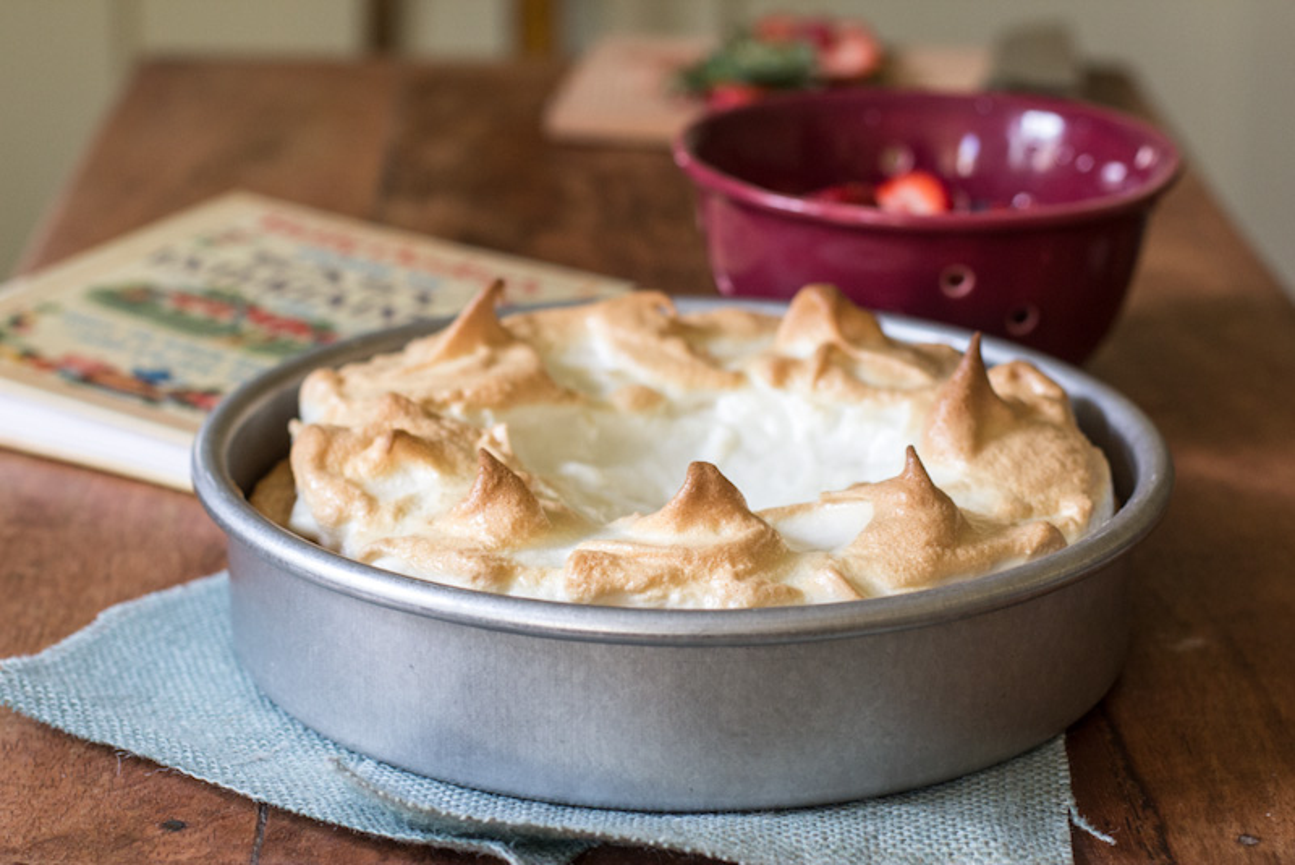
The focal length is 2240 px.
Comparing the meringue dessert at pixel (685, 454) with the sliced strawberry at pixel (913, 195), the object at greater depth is the sliced strawberry.
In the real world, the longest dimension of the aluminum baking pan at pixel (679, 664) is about 0.217 m.
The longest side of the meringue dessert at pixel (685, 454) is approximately 0.227 m.
